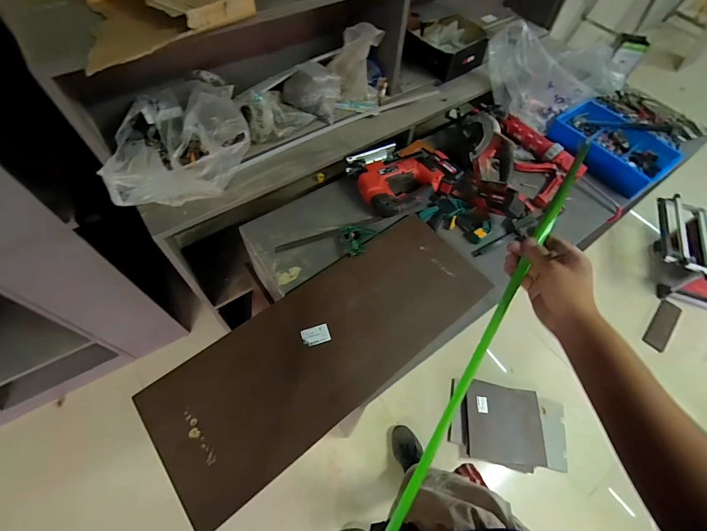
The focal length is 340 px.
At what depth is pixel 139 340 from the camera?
136.8cm

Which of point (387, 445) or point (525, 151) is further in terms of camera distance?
point (387, 445)

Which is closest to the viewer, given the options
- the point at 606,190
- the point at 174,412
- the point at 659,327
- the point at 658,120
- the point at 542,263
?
the point at 542,263

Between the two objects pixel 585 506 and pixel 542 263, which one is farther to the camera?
pixel 585 506

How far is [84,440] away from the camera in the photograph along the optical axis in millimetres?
1357

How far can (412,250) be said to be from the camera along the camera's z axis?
0.919 m

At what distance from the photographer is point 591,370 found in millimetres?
389

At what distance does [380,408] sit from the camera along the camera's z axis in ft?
4.648

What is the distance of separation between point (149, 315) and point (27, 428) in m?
0.654

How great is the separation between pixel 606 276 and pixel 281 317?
72.88 inches

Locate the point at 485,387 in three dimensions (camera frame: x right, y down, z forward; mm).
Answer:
(563, 520, 1450)

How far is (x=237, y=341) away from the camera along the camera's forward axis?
2.502 ft

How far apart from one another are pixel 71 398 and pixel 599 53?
221.8 centimetres

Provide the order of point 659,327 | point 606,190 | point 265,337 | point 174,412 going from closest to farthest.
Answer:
1. point 174,412
2. point 265,337
3. point 606,190
4. point 659,327

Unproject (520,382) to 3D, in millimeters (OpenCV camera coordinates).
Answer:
(744, 519, 1516)

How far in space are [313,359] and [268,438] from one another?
0.596ft

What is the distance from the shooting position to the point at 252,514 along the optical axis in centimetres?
126.0

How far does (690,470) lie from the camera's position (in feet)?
1.057

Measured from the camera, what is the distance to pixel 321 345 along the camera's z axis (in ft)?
2.614

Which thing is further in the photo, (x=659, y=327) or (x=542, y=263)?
(x=659, y=327)

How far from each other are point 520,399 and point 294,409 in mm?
1115

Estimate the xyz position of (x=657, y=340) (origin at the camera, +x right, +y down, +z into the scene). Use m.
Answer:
(1.512, 0.373, 1.699)

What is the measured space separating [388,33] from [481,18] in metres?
0.701
